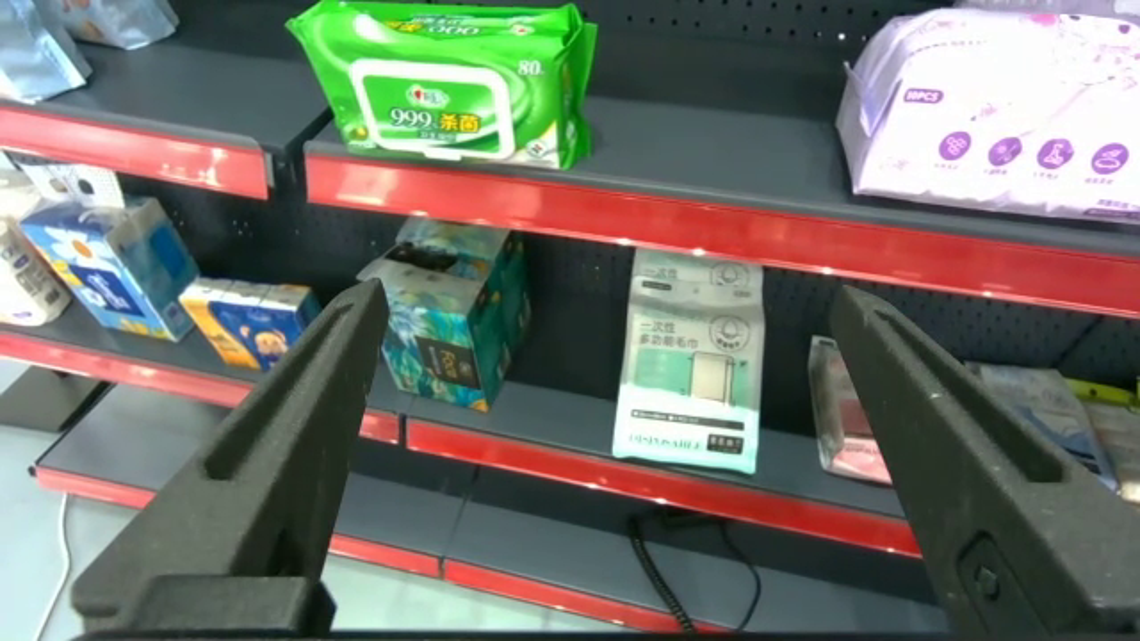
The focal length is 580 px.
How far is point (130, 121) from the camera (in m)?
0.483
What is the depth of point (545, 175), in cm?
44.1
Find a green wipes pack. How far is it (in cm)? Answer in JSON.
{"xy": [446, 81], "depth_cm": 39.1}
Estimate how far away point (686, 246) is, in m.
0.440
